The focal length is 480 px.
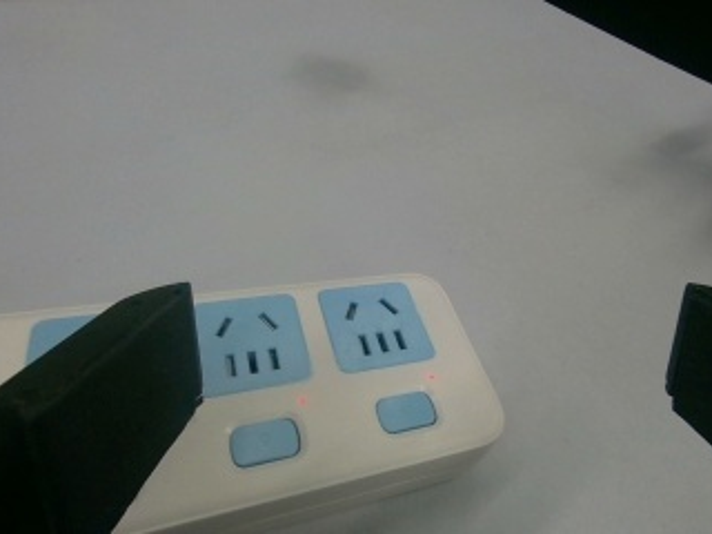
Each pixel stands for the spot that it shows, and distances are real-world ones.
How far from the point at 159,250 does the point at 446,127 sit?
0.203 metres

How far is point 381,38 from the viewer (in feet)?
1.330

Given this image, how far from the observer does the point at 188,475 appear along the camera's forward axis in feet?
0.415

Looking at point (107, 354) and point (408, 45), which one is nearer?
point (107, 354)

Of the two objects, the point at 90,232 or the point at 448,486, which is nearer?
the point at 448,486

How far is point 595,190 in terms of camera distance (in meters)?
0.304

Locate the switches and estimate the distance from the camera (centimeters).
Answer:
(263, 441), 13.5 centimeters

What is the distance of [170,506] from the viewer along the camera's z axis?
12.2 cm

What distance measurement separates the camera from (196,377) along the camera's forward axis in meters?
0.090

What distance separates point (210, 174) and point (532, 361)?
0.594 feet

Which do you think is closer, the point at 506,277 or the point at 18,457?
the point at 18,457

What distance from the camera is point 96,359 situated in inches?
2.59

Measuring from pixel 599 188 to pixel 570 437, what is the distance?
189 millimetres

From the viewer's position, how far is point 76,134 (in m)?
0.257

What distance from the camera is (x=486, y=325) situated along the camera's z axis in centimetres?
21.3

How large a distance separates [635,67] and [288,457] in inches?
20.49

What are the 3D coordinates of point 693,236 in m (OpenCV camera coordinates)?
(0.212, -0.019, 0.288)

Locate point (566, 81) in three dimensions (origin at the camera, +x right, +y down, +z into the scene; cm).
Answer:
(18.7, -16.5, 41.5)
